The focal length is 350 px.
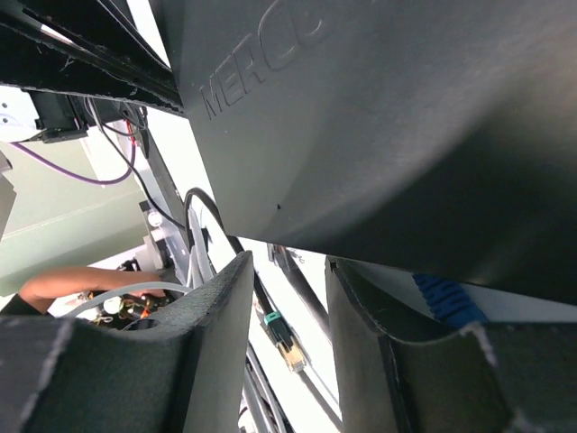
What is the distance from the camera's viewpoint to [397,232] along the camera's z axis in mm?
72

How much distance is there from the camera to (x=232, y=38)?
9.7cm

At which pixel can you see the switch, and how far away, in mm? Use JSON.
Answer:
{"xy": [388, 118], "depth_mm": 64}

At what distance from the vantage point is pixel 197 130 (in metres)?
0.145

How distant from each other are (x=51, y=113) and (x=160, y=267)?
27.95 inches

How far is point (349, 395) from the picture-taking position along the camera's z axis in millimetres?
88

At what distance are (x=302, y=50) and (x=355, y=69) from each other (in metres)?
0.016

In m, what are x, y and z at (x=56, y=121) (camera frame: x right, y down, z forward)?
(-0.322, -0.133, 0.475)

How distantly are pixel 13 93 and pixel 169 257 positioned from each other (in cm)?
64.4

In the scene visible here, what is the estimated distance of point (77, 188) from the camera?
165.0cm

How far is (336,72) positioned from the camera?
70 millimetres

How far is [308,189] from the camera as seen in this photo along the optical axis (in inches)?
3.68

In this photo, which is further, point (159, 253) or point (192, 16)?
point (159, 253)

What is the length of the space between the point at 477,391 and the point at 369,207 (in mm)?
47

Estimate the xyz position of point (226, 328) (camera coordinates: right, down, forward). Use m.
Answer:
(-0.017, 0.028, 0.089)

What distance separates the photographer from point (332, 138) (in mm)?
79

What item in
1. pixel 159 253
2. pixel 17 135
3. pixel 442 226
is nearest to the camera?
pixel 442 226

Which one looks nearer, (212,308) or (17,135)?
(212,308)
